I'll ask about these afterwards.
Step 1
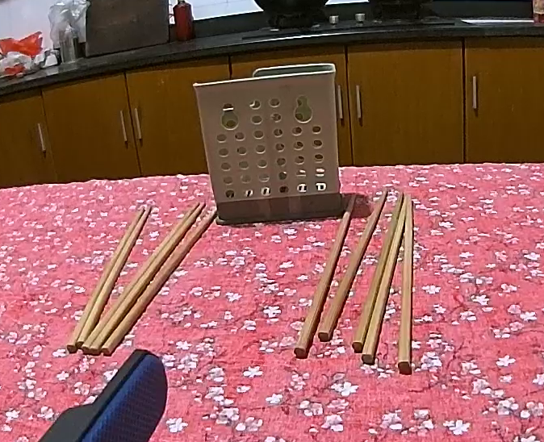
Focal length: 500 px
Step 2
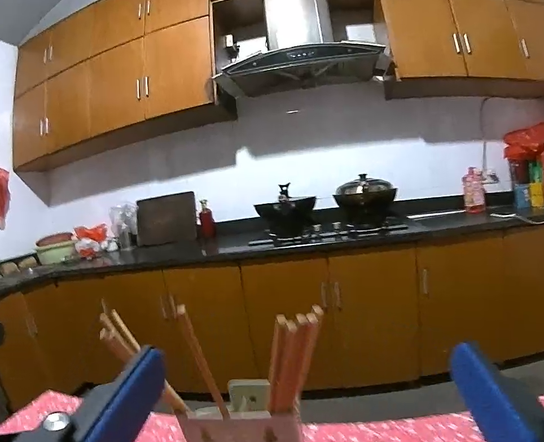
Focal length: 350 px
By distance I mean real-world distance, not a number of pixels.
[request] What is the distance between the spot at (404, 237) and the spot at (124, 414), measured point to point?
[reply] approximately 139.4 cm
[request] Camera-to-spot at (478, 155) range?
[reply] approximately 176.1 cm
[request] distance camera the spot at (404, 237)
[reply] approximately 134.8 cm
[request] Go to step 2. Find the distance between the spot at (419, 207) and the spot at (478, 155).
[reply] approximately 49.3 cm
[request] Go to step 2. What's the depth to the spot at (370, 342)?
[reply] approximately 141.1 cm
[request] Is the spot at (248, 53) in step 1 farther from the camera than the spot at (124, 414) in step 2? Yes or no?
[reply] yes
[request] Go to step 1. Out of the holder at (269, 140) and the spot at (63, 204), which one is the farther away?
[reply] the spot at (63, 204)
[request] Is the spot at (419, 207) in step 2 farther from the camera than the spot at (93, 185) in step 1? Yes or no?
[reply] yes
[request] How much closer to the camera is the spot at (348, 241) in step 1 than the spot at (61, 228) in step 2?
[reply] 187.1 cm
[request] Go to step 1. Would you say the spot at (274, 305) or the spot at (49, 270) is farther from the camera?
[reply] the spot at (49, 270)
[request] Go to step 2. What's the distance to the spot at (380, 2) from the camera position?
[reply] approximately 146.8 cm
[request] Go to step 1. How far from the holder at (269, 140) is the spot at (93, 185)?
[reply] approximately 34.0 cm
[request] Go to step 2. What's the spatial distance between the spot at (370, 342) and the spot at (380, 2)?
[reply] approximately 166.9 cm
